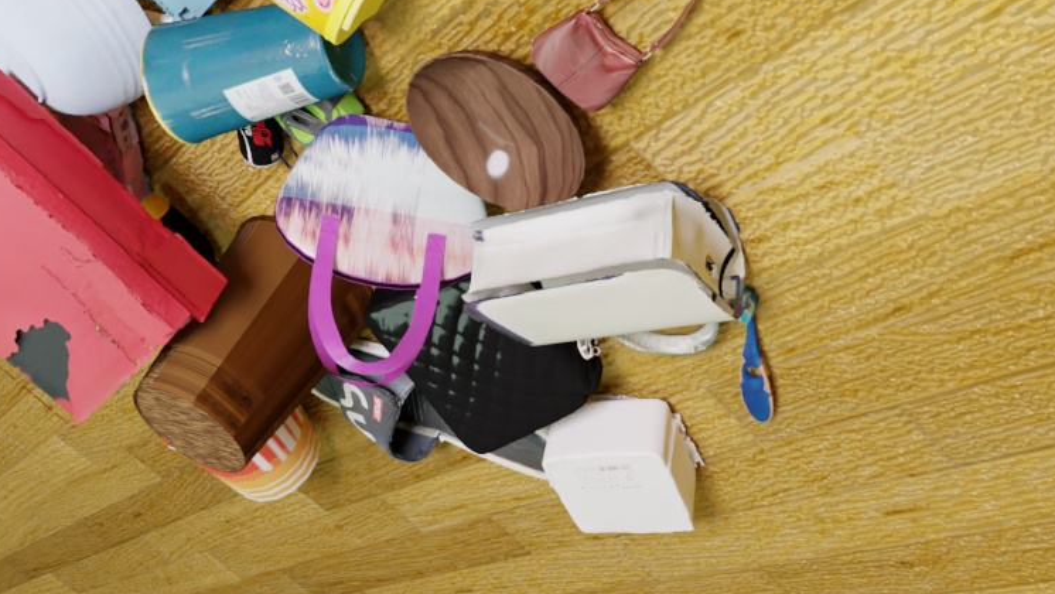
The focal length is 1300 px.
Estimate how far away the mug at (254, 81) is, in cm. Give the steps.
Edges: (143, 90), (364, 46)
Actual size ≈ 13.9 cm
Size in the image = √((364 − 143)² + (90 − 46)²) = 225 px
Distance from the camera = focal length × actual size ÷ size in the image = 1300 × 13.9 ÷ 225 = 80.3 cm
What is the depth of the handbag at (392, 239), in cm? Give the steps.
Edges: (379, 117), (379, 382)
Actual size ≈ 16.6 cm
Size in the image = 382 − 117 = 265 px
Distance from the camera = focal length × actual size ÷ size in the image = 1300 × 16.6 ÷ 265 = 81.4 cm
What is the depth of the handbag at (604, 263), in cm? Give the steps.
Edges: (464, 296), (746, 265)
Actual size ≈ 17.7 cm
Size in the image = √((746 − 464)² + (296 − 265)²) = 284 px
Distance from the camera = focal length × actual size ÷ size in the image = 1300 × 17.7 ÷ 284 = 81.0 cm
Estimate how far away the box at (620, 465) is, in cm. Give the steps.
Edges: (542, 465), (696, 465)
Actual size ≈ 11.7 cm
Size in the image = 696 − 542 = 154 px
Distance from the camera = focal length × actual size ÷ size in the image = 1300 × 11.7 ÷ 154 = 98.8 cm
